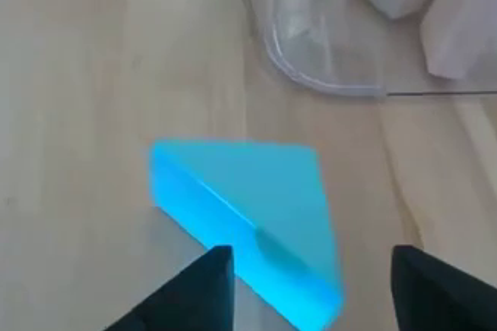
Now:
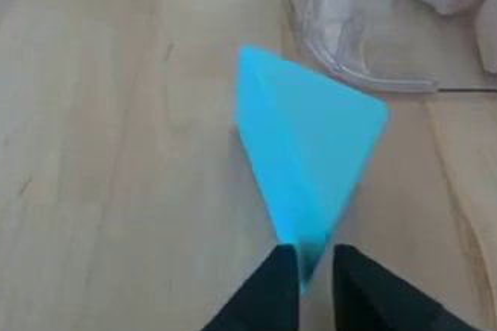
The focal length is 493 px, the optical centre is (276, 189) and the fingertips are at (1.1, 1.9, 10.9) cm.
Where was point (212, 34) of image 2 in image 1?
[178, 43]
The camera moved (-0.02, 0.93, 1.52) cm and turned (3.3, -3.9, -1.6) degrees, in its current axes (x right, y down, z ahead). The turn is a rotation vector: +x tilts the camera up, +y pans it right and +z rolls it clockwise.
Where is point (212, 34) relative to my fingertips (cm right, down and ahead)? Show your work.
In image 1: (178, 43)
Lens distortion: small
Corrected for the turn = (178, 43) rotated by (-3.3, 3.9, 1.6) degrees = (217, 73)
Shift in y = 73 - 34 = 39 px
Pixels from centre = 73 - 189 = -116 px
Depth = (focal length * move down - pixels from centre * move ahead) / shift = (493 * 0.93 - (-116) * 1.52) / 39 = (458.49 - (-176.32)) / 39 = 634.81 / 39 = 16.3 cm
Right of the camera = (x - centre x) * depth / focal length = (212 - 276) * 16.3 / 493 = -2.1 cm
Down from the camera = (y - centre y) * depth / focal length = (34 - 189) * 16.3 / 493 = -5.1 cm
Offset = (right, down, depth) - fingertips = (-2.1, -5.1, 16.3) - (1.1, 1.9, 10.9) = (-3.2, -7.0, 5.4) cm
Is that point where the fingertips would close? no
